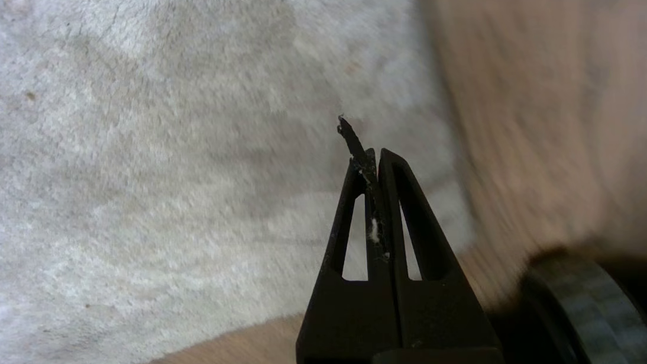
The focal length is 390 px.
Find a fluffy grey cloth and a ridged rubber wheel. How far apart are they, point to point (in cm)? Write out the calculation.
Fluffy grey cloth: pixel (167, 77), depth ≈ 21.5 cm
Ridged rubber wheel: pixel (616, 344), depth ≈ 30.3 cm
Difference in the image plane ≈ 37.0 cm
Depth difference = 30.3 − 21.5 = 8.8 cm
Distance = √(difference in the image plane² + depth difference²) = √(37.0² + 8.8²) = 38.0 cm
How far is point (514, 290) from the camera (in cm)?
44.7
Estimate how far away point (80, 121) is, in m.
0.225
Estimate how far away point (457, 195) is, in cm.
31.3
